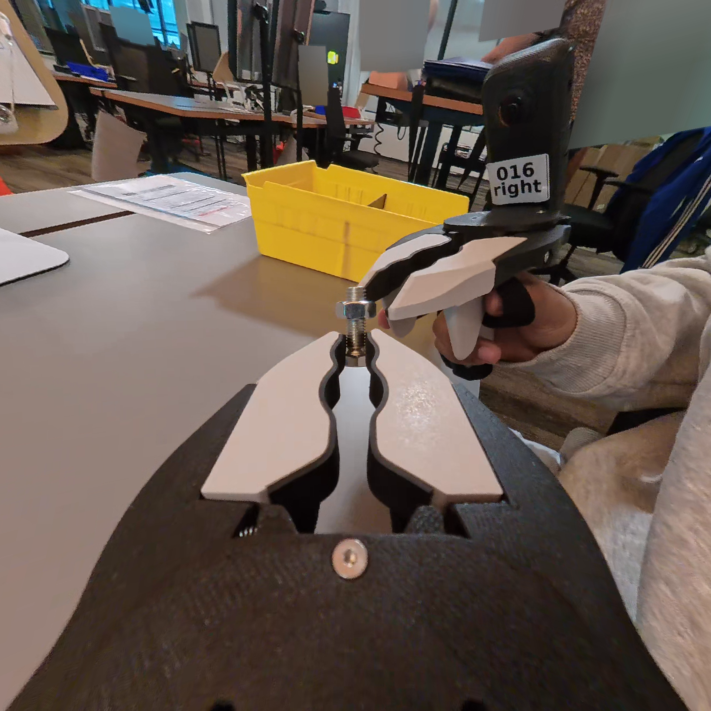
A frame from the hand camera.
[INFO] 3D distance between the grey counter seen at (134,308) and the yellow bin seen at (346,227): 9.9 inches
[INFO] the yellow bin seen at (346,227) vs the grey counter seen at (134,308) depth delta: 2.4 inches
[INFO] the hex nut seen at (356,309) z distance from camera: 5.2 inches
[INFO] camera depth of the point at (608,165): 134.2 inches
[INFO] the point at (37,622) range from camera: 5.2 inches
